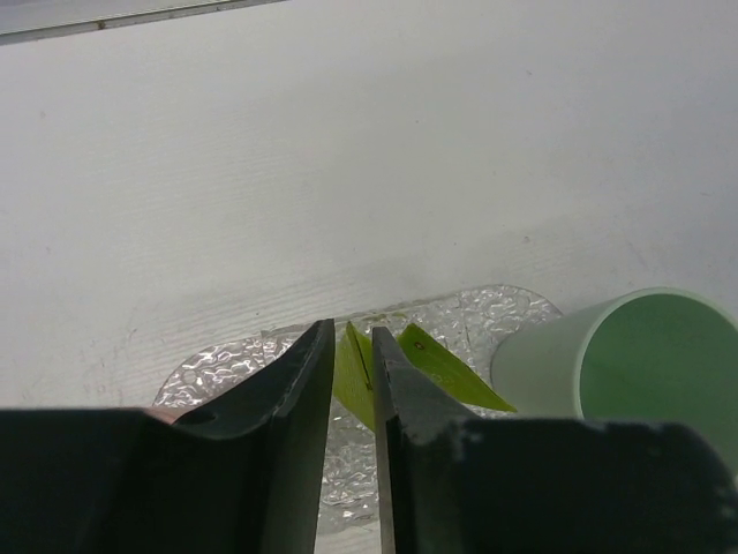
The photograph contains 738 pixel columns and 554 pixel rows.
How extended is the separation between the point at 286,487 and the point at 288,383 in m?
0.021

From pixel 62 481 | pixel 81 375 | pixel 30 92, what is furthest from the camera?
pixel 30 92

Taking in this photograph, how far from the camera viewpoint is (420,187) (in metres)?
0.326

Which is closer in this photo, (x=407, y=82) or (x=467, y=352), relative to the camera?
(x=467, y=352)

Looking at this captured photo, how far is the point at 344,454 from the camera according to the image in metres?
0.294

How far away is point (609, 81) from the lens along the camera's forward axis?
1.163 feet

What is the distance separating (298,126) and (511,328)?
0.681ft

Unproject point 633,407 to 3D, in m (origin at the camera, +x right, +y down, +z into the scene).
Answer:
(0.151, 0.071, 0.253)

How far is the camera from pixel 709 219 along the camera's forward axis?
0.347 metres

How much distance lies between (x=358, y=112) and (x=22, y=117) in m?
0.228

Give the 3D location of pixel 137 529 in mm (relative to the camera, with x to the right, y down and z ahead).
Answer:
(-18, 20, 36)

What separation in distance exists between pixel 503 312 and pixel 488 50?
202 millimetres

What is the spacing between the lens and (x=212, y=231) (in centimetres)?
30.5

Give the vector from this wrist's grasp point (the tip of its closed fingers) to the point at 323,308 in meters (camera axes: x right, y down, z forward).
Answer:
(-0.024, 0.001, 0.157)

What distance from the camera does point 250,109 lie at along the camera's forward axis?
32.0 cm

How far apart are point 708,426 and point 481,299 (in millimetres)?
146

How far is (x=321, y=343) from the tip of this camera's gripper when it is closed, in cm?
2.8

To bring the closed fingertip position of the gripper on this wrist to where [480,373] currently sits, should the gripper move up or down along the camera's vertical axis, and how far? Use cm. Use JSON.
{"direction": "down", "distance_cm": 4.5}

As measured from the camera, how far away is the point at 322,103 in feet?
1.072

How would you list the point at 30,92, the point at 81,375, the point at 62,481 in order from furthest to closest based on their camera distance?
the point at 30,92 > the point at 81,375 > the point at 62,481

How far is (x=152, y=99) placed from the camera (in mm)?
314

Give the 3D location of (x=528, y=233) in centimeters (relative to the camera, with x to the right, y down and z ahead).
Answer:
(11.8, -3.5, 32.9)

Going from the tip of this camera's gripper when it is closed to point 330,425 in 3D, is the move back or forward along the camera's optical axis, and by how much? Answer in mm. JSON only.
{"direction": "forward", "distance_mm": 146}

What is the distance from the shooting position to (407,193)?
0.324 m

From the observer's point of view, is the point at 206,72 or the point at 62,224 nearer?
the point at 62,224

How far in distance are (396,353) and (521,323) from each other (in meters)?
0.229
